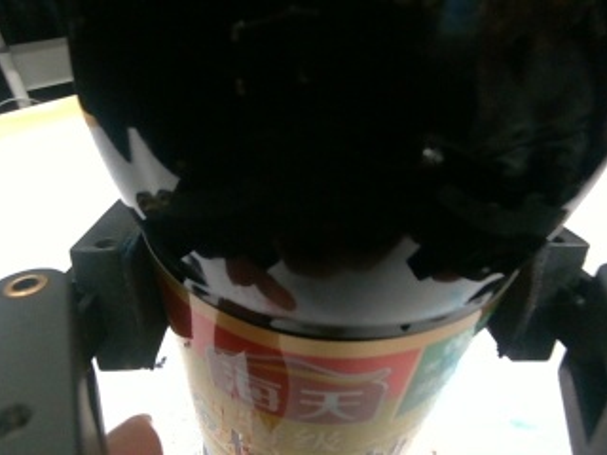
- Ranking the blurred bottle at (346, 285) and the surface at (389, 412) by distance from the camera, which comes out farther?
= surface at (389, 412)
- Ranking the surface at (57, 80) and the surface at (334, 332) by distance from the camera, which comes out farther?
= surface at (57, 80)
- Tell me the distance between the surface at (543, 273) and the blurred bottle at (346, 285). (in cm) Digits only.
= 4.7
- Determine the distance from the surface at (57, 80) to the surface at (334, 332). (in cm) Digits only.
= 164.8
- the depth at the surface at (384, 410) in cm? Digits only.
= 8.3
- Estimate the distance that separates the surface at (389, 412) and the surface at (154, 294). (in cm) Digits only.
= 5.5
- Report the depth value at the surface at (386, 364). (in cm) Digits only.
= 7.4
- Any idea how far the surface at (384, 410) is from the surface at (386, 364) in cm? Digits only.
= 1.5
